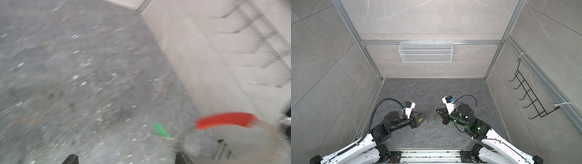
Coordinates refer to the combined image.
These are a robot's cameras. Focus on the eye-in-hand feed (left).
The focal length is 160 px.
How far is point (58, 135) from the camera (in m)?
0.29
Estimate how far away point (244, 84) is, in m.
0.64
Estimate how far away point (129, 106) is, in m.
0.45
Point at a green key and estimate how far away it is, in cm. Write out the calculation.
Location: (160, 129)
Edges: (154, 122), (168, 139)
Apparent span = √((168 - 154)² + (139 - 122)²) = 22 px
Actual span ≈ 6.2 cm
Depth = focal length · actual span / apparent span = 160 · 6.2 / 22 = 45.1 cm
